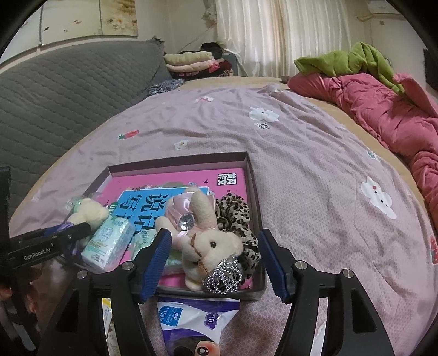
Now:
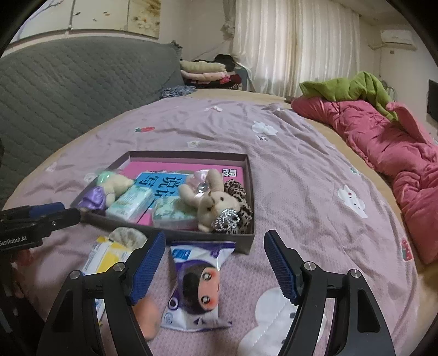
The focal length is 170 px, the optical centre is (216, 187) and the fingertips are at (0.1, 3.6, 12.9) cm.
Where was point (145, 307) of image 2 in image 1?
out of view
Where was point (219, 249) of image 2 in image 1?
[217, 312]
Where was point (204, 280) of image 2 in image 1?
[199, 354]
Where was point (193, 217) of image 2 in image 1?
[179, 262]
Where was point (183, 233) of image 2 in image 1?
[168, 289]
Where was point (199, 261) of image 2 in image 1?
[191, 331]
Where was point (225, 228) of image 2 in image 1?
[222, 292]
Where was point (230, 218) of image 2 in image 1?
[228, 277]
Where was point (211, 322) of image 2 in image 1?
out of view
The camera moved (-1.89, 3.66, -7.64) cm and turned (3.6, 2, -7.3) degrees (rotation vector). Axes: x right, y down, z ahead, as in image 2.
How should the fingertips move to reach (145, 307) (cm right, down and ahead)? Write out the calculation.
Same point in image 1: out of view, so can't triangulate
Estimated depth ≈ 13.1 cm
Right of the camera ≈ -7.3 cm
Down from the camera ≈ 12.4 cm
From the fingertips = (right, down, depth) − fingertips = (-7.3, 12.4, 13.1) − (0.1, 3.6, 12.9) = (-7.4, 8.8, 0.2) cm
Between the fingers? no
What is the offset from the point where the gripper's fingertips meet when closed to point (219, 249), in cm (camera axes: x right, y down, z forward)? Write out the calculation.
Same point in image 1: (217, 312)
Lens distortion: too large to triangulate
Estimated depth ≈ 17.5 cm
Right of the camera ≈ 0.4 cm
Down from the camera ≈ 6.6 cm
From the fingertips = (right, down, depth) − fingertips = (0.4, 6.6, 17.5) − (0.1, 3.6, 12.9) = (0.3, 3.0, 4.6) cm
Between the fingers? no
